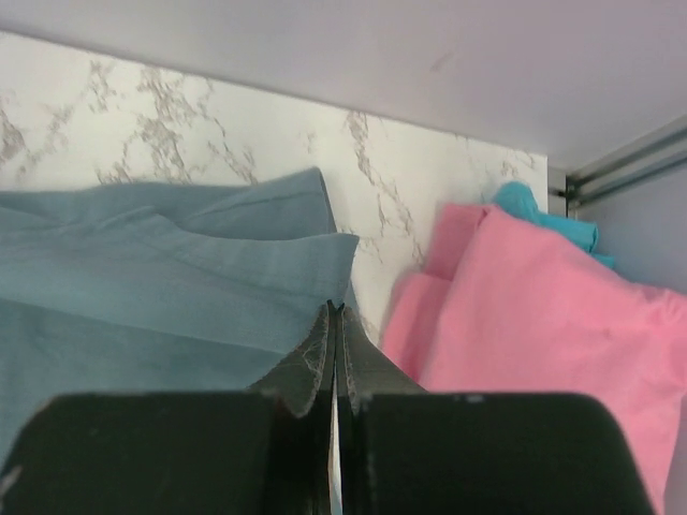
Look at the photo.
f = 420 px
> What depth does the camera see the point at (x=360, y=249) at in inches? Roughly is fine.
About 14 inches.
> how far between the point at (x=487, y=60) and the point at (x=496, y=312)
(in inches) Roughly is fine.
About 7 inches.
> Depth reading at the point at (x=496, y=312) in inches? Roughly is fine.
About 12 inches.
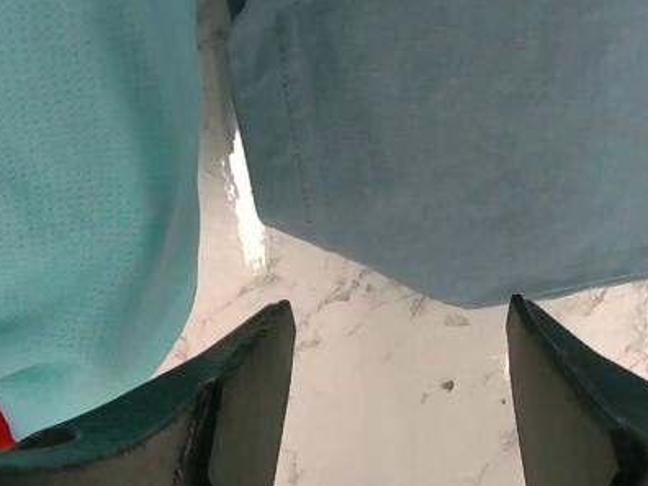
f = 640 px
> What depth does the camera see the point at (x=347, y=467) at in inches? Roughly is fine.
About 11 inches.
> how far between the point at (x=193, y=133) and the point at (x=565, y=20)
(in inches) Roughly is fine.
About 5 inches.
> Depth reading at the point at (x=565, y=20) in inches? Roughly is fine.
About 7 inches.
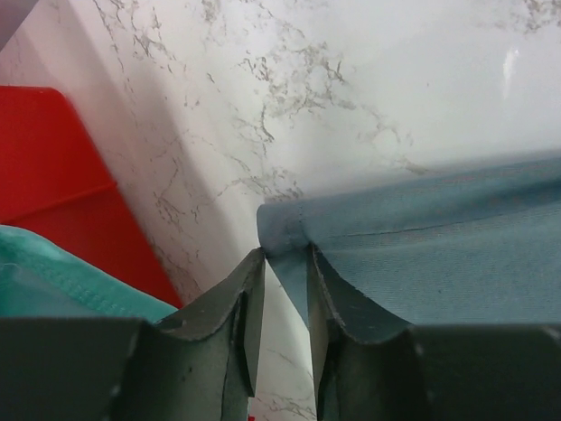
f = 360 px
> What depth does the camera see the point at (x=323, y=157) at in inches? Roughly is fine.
About 5 inches.
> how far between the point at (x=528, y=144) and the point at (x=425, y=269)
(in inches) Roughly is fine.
About 2 inches.
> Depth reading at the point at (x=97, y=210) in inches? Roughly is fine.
About 7 inches.
